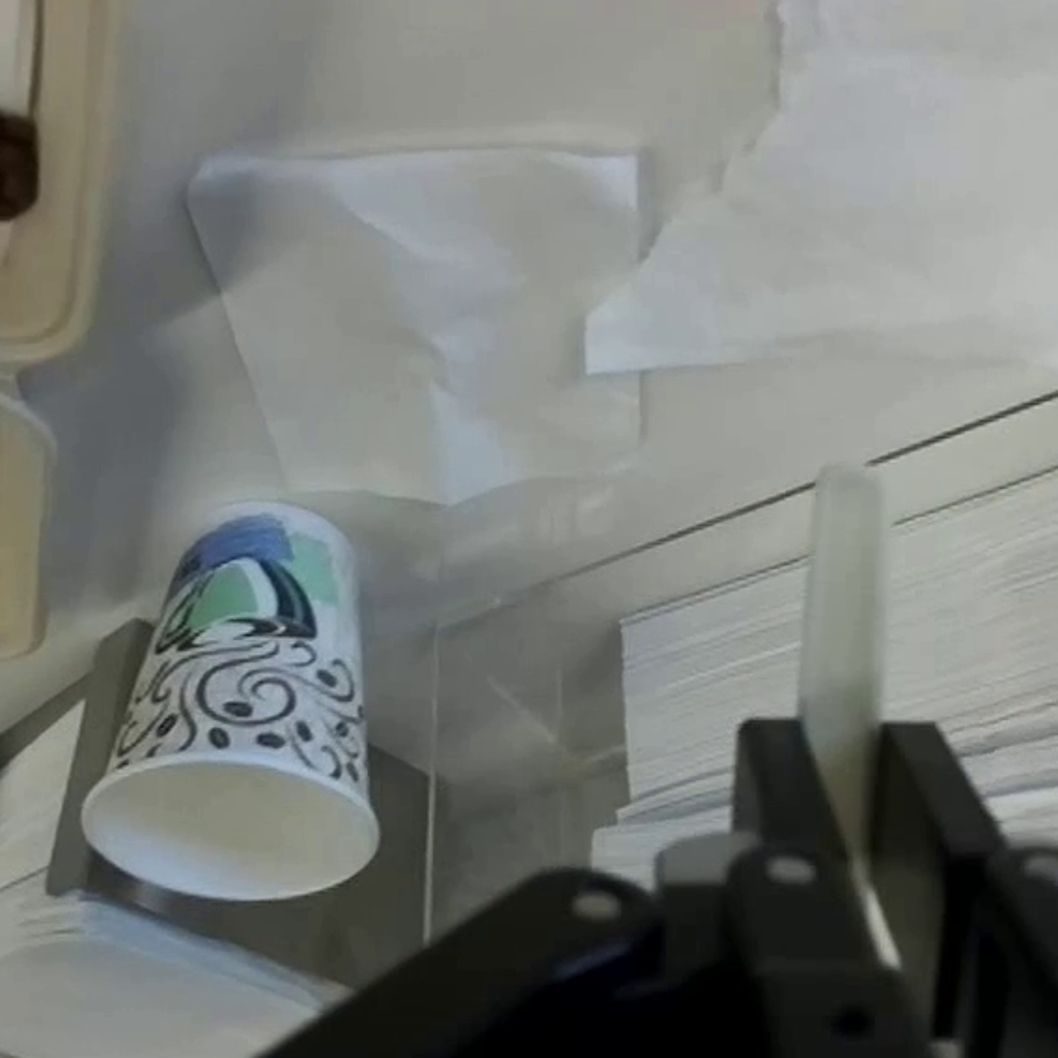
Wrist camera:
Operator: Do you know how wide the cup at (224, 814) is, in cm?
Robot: 7.3 centimeters.
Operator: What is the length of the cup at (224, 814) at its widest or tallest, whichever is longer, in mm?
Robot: 122 millimeters.
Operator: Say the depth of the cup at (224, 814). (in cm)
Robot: 42.2 centimeters.
